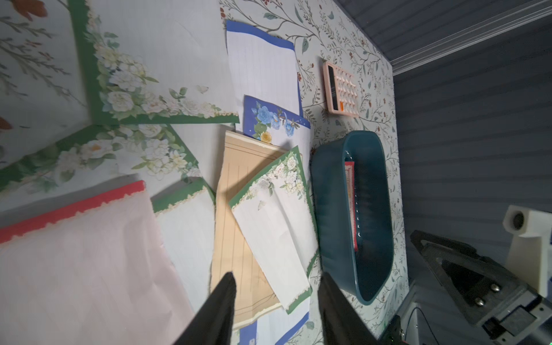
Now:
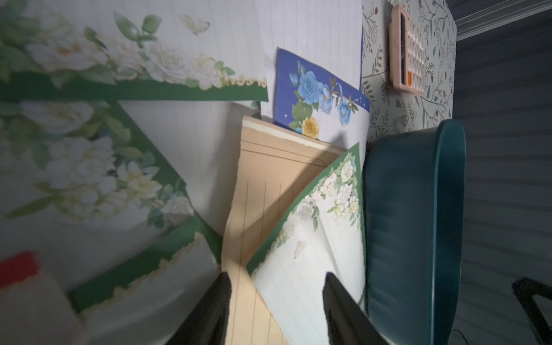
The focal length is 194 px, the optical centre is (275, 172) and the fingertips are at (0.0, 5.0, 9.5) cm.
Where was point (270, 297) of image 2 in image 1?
[243, 227]
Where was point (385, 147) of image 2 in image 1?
[321, 150]
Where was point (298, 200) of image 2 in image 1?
[258, 176]
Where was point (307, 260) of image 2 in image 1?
[267, 213]
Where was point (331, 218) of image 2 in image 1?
[283, 191]
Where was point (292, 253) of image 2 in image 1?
[256, 206]
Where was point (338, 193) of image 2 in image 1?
[287, 176]
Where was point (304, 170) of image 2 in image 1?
[262, 160]
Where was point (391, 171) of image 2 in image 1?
[324, 164]
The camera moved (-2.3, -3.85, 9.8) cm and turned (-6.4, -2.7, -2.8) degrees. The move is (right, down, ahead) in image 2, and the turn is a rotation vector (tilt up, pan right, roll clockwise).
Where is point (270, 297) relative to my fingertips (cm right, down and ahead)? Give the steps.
Same point in image 1: (243, 227)
Lens distortion: small
Corrected for the turn = (243, 227) rotated by (6.4, 2.7, 2.8) degrees = (251, 203)
Parallax in y = 203 - 297 = -94 px
Pixels from centre = 203 - 172 = 31 px
Depth = (focal length × move down - pixels from centre × move ahead) / parallax = (194 × (-3.85) - 31 × 9.8) / (-94) = (-746.9 - 303.8) / (-94) = -1050.7 / (-94) = 11.2 cm
Right of the camera ≈ -0.3 cm
Down from the camera ≈ 6.8 cm
Offset = (right, down, depth) - fingertips = (-0.3, 6.8, 11.2) - (0.0, 5.0, 9.5) = (-0.3, 1.8, 1.7) cm
Would closing now pinch that exact spot? no
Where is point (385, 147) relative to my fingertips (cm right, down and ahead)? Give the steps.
Same point in image 1: (321, 150)
Lens distortion: small
Corrected for the turn = (321, 150) rotated by (6.4, 2.7, 2.8) degrees = (333, 130)
Parallax in x = 333 - 385 = -52 px
Pixels from centre = 333 - 275 = 58 px
Depth = (focal length × move right - pixels from centre × move ahead) / parallax = (194 × (-2.3) - 58 × 9.8) / (-52) = (-446.2 - 568.4) / (-52) = -1014.6 / (-52) = 19.5 cm
Right of the camera ≈ 11.1 cm
Down from the camera ≈ -2.3 cm
Offset = (right, down, depth) - fingertips = (11.1, -2.3, 19.5) - (0.0, 5.0, 9.5) = (11.1, -7.3, 10.0) cm
Would closing now pinch that exact spot? no
